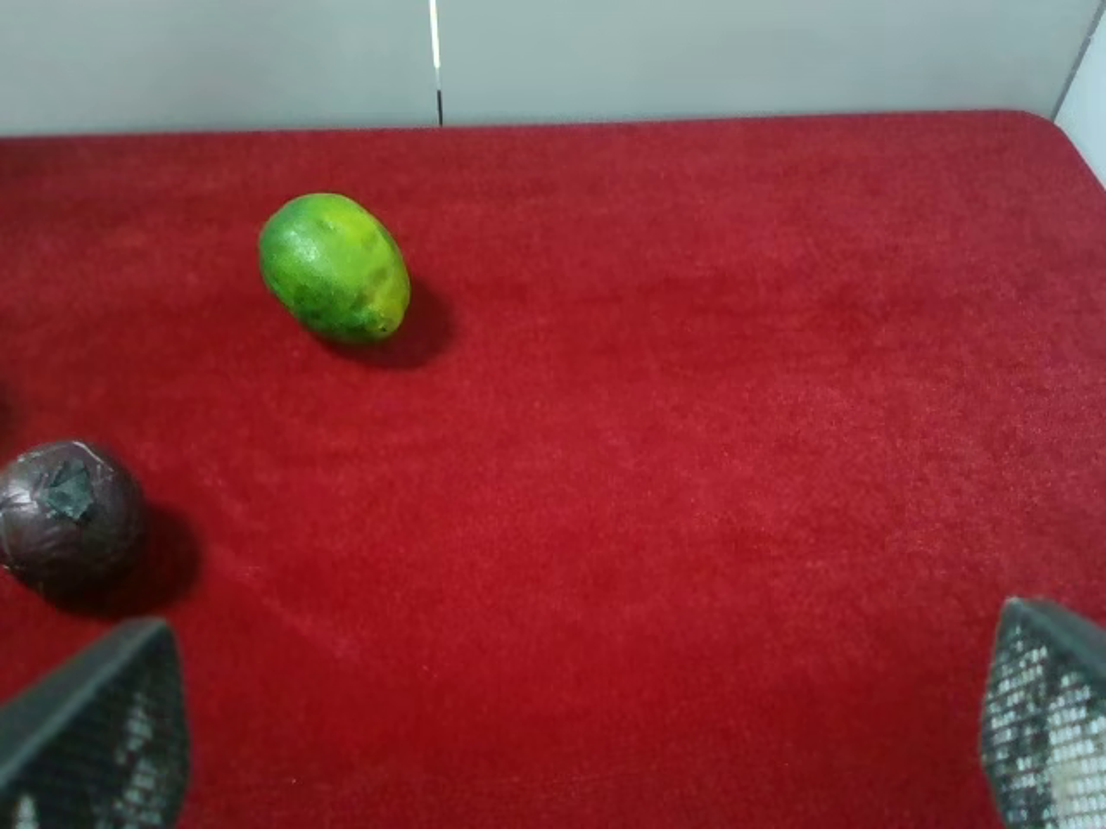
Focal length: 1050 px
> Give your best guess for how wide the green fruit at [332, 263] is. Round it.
8 cm.
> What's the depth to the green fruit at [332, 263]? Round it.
49 cm.
